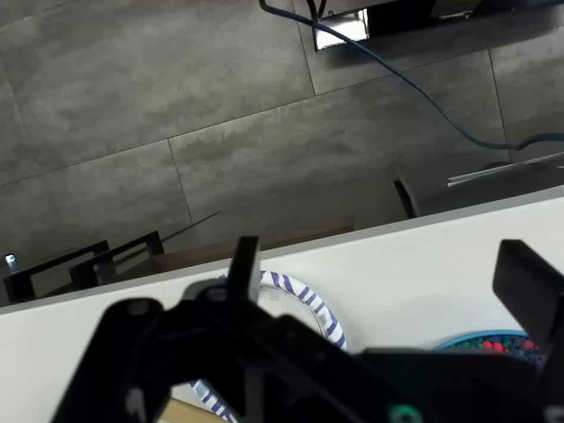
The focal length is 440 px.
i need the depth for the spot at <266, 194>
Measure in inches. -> Approximately 50.5 in.
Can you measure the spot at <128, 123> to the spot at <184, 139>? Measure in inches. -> Looks like 7.2 in.
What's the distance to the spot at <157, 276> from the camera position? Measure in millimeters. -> 447 mm or so.
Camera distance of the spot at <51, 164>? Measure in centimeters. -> 140.9 cm.
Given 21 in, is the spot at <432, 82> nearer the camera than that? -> no
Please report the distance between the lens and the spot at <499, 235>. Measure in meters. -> Looks like 0.356 m.
